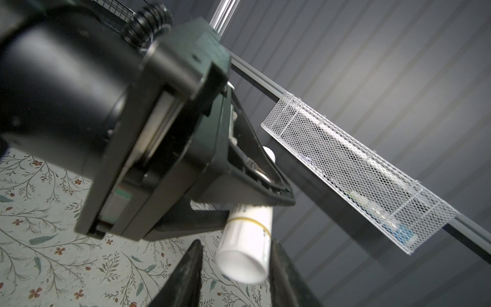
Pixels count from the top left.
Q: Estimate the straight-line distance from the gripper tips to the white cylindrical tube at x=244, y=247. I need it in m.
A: 0.022
